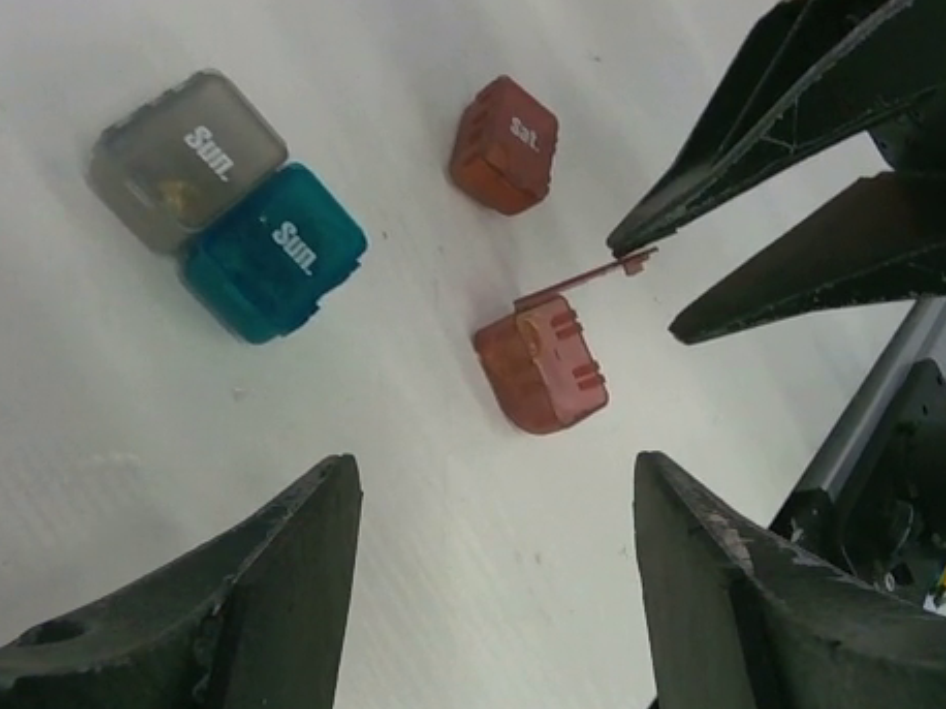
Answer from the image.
For the grey container near (188, 156), the width is 28 mm.
The estimated length of the grey container near (188, 156) is 40 mm.
